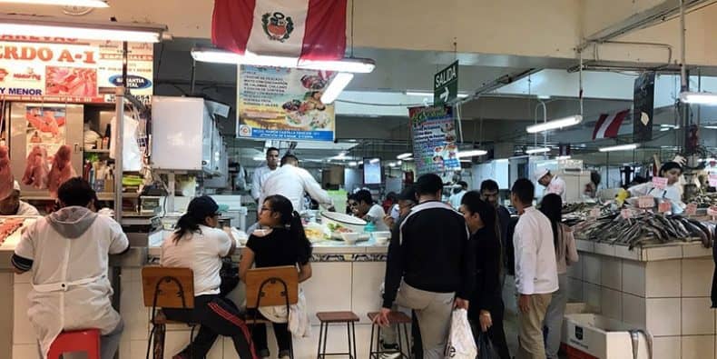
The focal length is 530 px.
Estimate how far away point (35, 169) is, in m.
4.844
